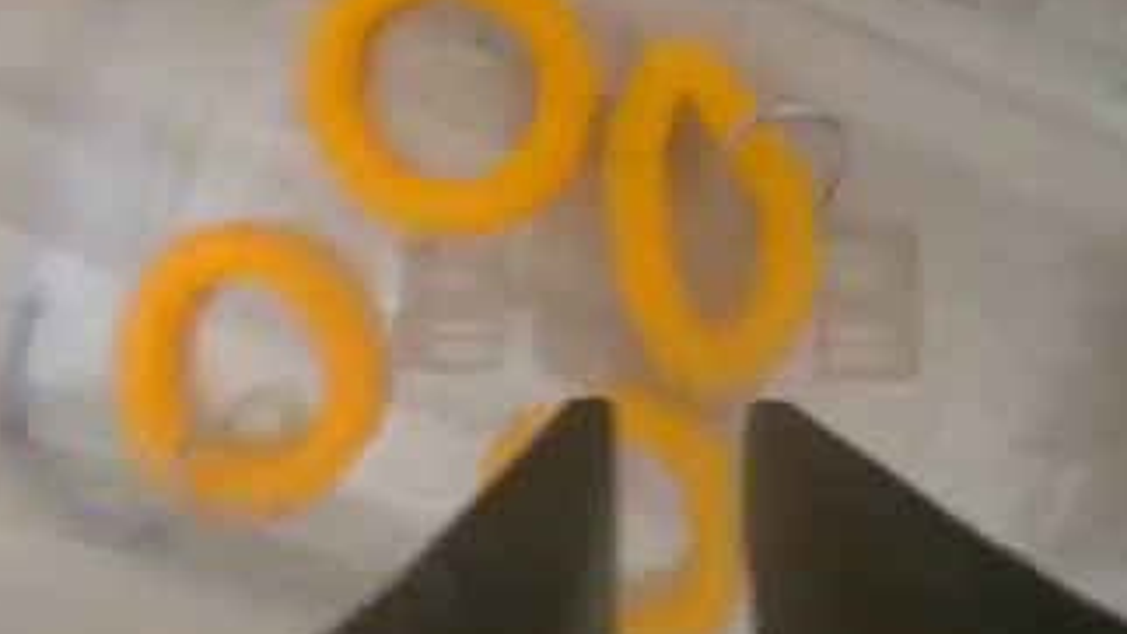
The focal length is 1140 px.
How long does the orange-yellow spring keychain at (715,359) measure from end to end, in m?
About 0.064 m, I think.

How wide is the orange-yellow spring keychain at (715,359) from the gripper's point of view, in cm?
About 3.8 cm, judging by the image.

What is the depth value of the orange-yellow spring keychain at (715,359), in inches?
It's about 8.4 in away.

